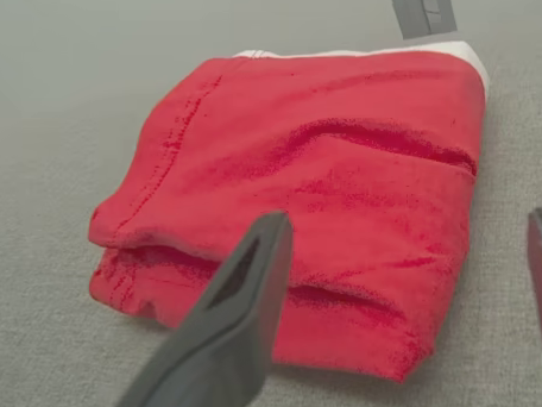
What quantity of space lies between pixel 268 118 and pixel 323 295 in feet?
0.308

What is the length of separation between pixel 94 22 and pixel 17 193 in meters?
0.504

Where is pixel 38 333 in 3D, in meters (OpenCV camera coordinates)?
(-0.103, 0.058, 0.305)

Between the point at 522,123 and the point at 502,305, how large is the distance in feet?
0.380

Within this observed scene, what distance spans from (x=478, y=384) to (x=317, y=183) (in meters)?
0.087

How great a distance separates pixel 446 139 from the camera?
0.230m

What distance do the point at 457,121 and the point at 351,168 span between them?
0.057 m

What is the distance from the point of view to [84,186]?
1.373 ft

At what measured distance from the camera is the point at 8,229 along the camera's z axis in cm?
40.9

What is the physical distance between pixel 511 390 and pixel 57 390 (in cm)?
18.3

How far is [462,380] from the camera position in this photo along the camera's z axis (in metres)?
0.187

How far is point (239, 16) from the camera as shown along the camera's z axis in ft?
2.631

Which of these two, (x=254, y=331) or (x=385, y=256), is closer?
(x=254, y=331)

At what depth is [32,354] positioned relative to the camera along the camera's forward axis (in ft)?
0.968

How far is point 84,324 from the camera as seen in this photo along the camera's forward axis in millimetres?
295

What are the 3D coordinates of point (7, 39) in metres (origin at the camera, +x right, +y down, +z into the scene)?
(-0.391, -0.250, 0.957)

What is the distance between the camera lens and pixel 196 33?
84.4 cm

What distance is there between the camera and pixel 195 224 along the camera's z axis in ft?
0.747

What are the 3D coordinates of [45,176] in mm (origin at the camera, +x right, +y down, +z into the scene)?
(-158, -22, 465)
